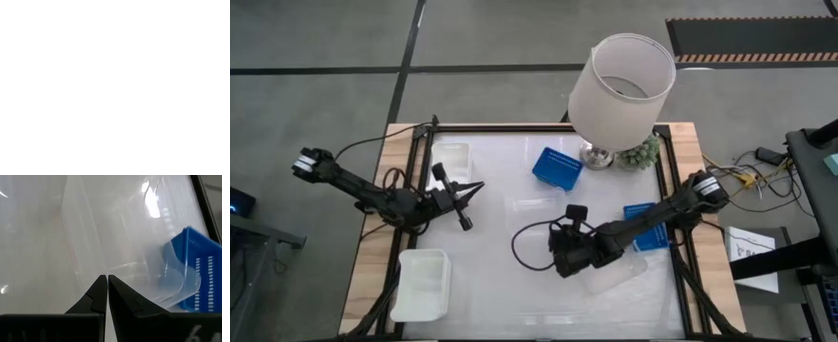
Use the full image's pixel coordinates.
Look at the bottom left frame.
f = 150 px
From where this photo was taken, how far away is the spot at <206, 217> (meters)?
0.454 m
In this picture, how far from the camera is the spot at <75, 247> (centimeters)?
24.1 cm
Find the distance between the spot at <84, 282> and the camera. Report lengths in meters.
0.236 m
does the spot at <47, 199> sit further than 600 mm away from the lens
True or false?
false
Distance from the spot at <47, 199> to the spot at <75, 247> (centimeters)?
9.0 cm
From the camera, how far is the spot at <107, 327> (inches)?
9.4 in
